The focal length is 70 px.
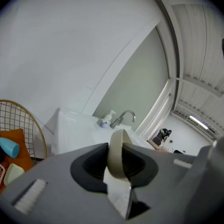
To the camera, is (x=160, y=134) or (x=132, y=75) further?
(x=160, y=134)

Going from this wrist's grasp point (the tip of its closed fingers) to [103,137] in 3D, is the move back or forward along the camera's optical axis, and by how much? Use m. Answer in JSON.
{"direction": "forward", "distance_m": 0.337}

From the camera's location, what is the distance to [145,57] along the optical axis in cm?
66.7

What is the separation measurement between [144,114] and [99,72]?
1.43 meters

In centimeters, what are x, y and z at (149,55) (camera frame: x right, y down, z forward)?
(53.8, -78.6, 68.5)

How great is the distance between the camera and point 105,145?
95 millimetres

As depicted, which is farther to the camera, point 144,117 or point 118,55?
point 144,117

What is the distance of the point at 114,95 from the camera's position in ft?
2.37

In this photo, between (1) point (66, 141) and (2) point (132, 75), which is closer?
(1) point (66, 141)

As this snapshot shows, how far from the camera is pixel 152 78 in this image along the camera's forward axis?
975 mm

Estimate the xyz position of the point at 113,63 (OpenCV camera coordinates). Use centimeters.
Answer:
(1.0, -33.8, 39.5)

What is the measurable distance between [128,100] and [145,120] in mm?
1068

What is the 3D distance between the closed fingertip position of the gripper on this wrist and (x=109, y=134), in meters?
0.45

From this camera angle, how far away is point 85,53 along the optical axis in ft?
0.91

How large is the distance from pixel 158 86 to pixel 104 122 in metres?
1.47

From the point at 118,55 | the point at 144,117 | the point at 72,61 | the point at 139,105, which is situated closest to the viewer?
the point at 72,61

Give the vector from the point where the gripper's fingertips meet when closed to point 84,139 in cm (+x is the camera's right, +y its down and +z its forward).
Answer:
(-14.4, 9.2, 20.0)

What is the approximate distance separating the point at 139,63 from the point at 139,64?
0.044 feet

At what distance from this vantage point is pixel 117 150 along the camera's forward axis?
3.57 inches

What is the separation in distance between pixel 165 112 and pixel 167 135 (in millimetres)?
1499

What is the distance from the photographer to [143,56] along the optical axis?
2.103 ft

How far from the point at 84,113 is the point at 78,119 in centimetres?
7.1

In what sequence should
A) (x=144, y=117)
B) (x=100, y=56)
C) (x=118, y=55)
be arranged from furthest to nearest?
(x=144, y=117)
(x=118, y=55)
(x=100, y=56)

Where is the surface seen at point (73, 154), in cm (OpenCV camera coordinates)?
(-4.6, 5.1, 6.5)

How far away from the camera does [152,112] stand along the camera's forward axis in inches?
62.84

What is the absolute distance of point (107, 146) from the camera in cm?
9.9

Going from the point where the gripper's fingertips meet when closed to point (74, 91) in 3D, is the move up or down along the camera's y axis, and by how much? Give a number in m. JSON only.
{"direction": "up", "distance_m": 0.179}
